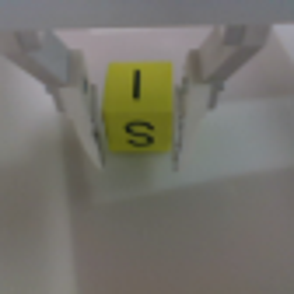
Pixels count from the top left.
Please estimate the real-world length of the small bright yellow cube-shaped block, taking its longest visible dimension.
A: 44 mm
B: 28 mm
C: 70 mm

A

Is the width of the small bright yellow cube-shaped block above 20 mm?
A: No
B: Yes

B

